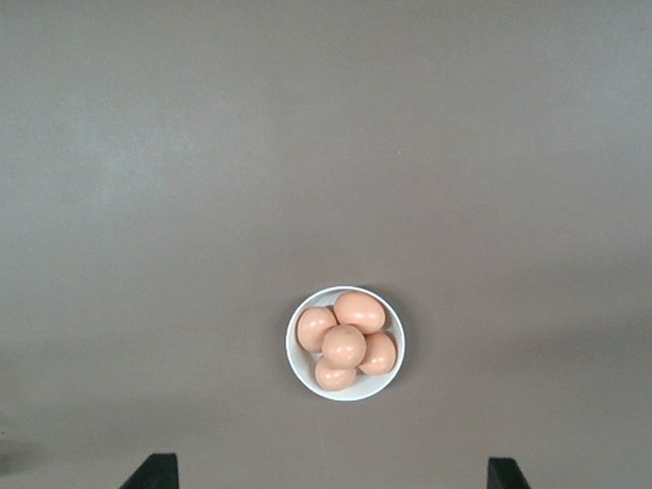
Fingertips: closer than 54 cm to the egg near (343,346)? Write 1 for yes and 0 for no. -> 1
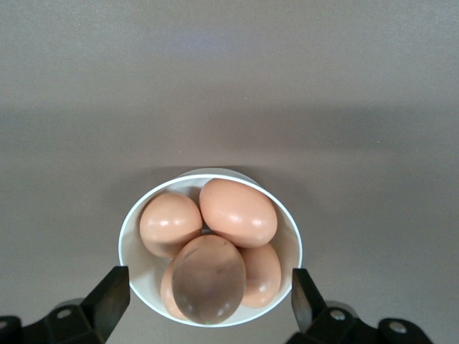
Fingertips: closer than 10 cm to the white bowl near (143,265)? Write 1 for yes and 0 for no. -> 1
